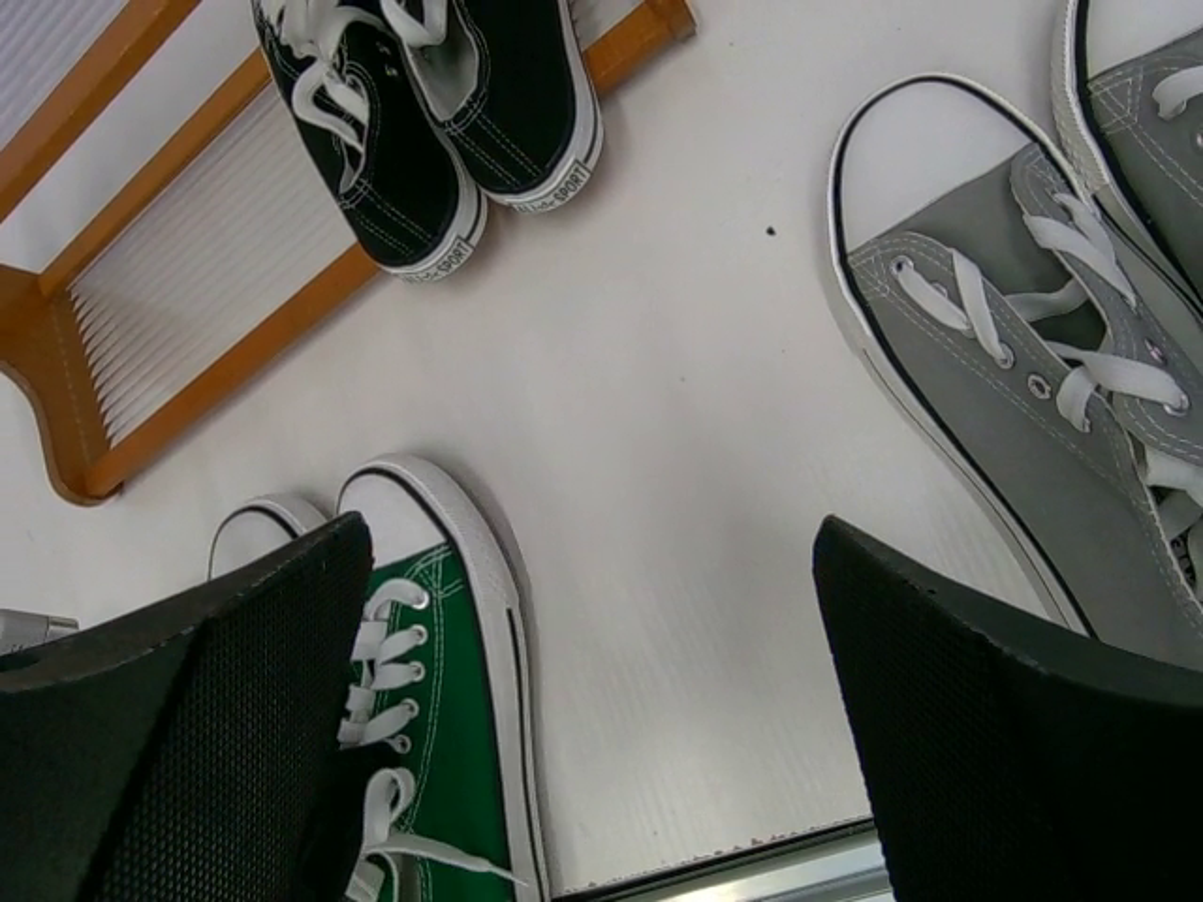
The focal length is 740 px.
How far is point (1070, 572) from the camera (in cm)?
24.2
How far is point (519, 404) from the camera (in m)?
0.377
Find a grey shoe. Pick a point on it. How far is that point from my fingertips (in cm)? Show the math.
Where the fingertips would meet: pixel (590, 539), depth ≈ 14.9 cm
Grey shoe: pixel (1034, 365), depth ≈ 22.8 cm
Ahead = object depth − fingertip depth = 22.8 − 14.9 = 7.9 cm
Right of the fingertips ≈ 13.7 cm
Down from the fingertips ≈ -4.4 cm
Straight-line distance = √(ahead² + right² + down²) = √(7.9² + 13.7² + (-4.4)²) = 16.4 cm
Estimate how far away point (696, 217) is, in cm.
34.4
